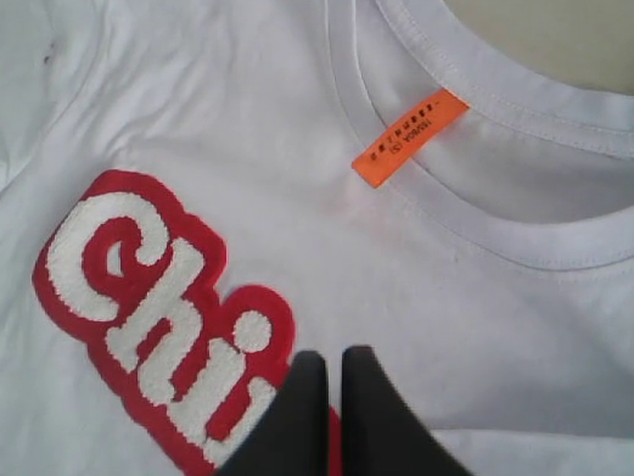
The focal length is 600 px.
(1) Aligning with the tag. Lateral correction? Vertical correction? Give it in centimeters.
Solution: 4.3 right, then 3.5 up
(2) How far should the hand move laterally to line up with the white T-shirt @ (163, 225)? Give it in centimeters.
Solution: 8.0 left
(3) What is the forward (approach-axis) distance from the jaw tips to the white T-shirt? Give it in centimeters. Number only.
Solution: 17.3
(4) how far is the tag in front of gripper along the direction its pointing
Give it in centimeters. Number only.
Solution: 14.1
